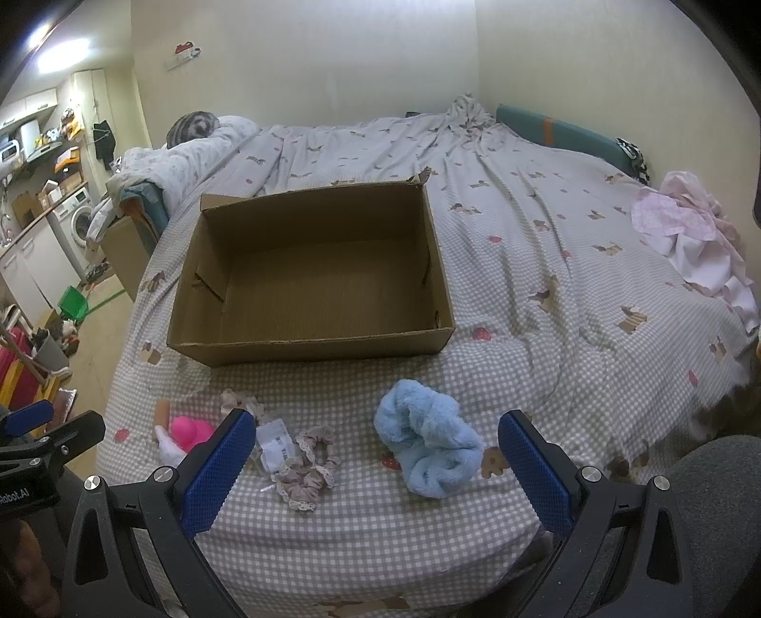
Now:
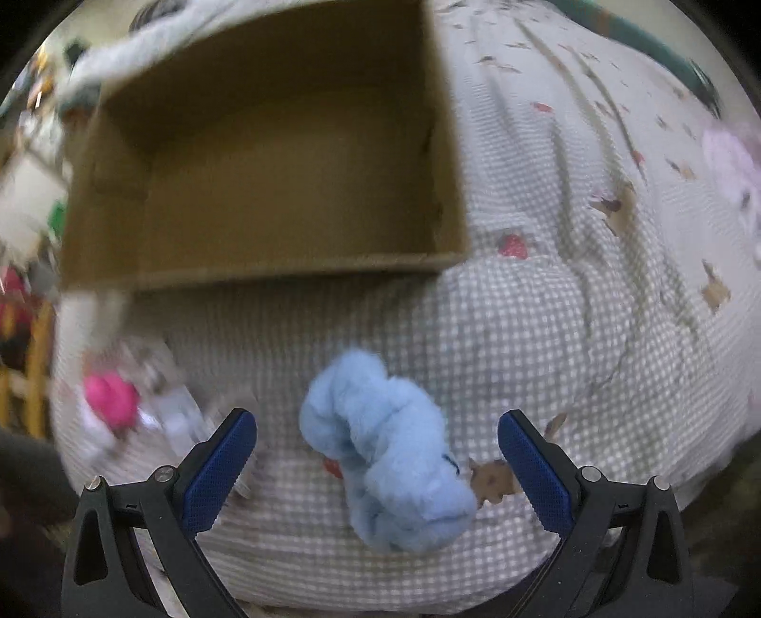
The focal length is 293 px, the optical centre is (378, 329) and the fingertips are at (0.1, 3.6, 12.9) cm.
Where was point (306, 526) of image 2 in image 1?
[373, 507]
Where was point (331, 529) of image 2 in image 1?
[391, 506]
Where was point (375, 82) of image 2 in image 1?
[390, 236]
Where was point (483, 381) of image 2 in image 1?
[473, 400]
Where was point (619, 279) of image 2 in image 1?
[551, 335]
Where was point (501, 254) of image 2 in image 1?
[474, 339]
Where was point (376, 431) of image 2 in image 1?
[426, 411]
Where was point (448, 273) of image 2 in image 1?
[444, 350]
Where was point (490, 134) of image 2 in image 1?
[462, 266]
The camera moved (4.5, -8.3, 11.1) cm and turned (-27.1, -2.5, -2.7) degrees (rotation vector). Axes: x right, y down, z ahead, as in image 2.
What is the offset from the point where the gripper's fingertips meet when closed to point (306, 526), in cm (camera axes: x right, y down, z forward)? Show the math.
Match in image 1: (373, 507)
Lens distortion: significant, but it mostly cancels in the depth
Without the rotation = (373, 507) rotated by (27.1, 2.5, 2.7) degrees = (382, 350)
Disparity in y = 350 − 526 = -176 px
Pixels from centre = 350 − 329 = 21 px
Depth = (focal length × move down − pixels from centre × move ahead) / disparity = (293 × (-8.3) − 21 × 11.1) / (-176) = (-2431.9 − 233.1) / (-176) = -2665 / (-176) = 15.1 cm
Right of the camera ≈ -4.6 cm
Down from the camera ≈ 12.5 cm
Offset = (right, down, depth) − fingertips = (-4.6, 12.5, 15.1) − (0.1, 3.6, 12.9) = (-4.7, 8.9, 2.2) cm
Would closing now pinch that exact spot? no
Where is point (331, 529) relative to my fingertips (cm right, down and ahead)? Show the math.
Match in image 1: (391, 506)
Lens distortion: significant, but it mostly cancels in the depth
Without the rotation = (391, 506) rotated by (27.1, 2.5, 2.7) degrees = (397, 351)
Disparity in y = 351 − 529 = -178 px
Pixels from centre = 351 − 329 = 22 px
Depth = (focal length × move down − pixels from centre × move ahead) / disparity = (293 × (-8.3) − 22 × 11.1) / (-178) = (-2431.9 − 244.2) / (-178) = -2676.1 / (-178) = 15.0 cm
Right of the camera ≈ -2.9 cm
Down from the camera ≈ 12.5 cm
Offset = (right, down, depth) − fingertips = (-2.9, 12.5, 15.0) − (0.1, 3.6, 12.9) = (-3.0, 8.9, 2.1) cm
Would closing now pinch that exact spot? no
